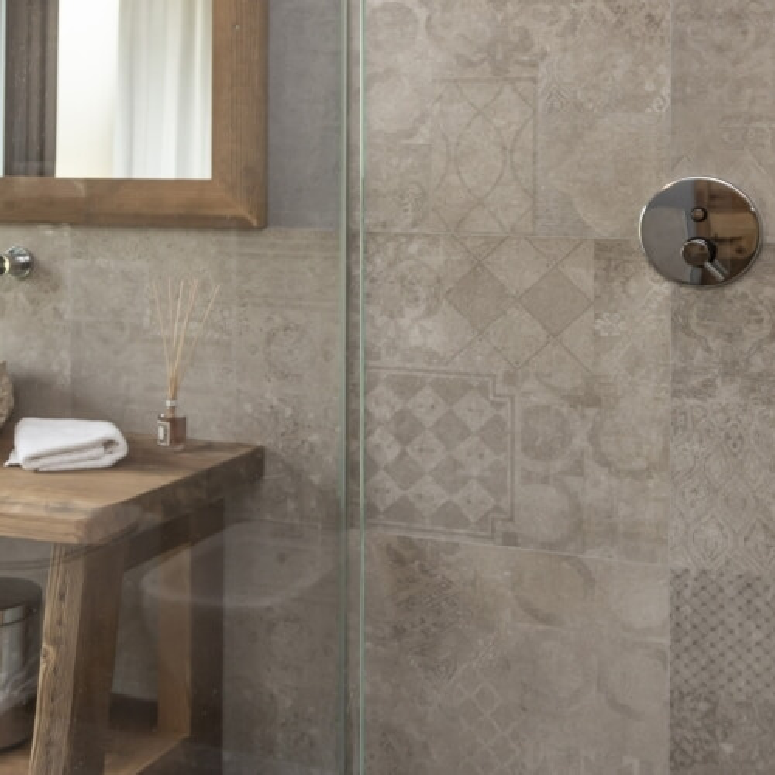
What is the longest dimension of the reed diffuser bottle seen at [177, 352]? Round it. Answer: 1 foot
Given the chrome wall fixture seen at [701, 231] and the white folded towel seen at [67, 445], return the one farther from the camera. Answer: the chrome wall fixture
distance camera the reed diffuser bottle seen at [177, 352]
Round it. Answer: 9 feet
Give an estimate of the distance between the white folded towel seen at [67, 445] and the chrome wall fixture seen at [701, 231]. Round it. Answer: 4 feet
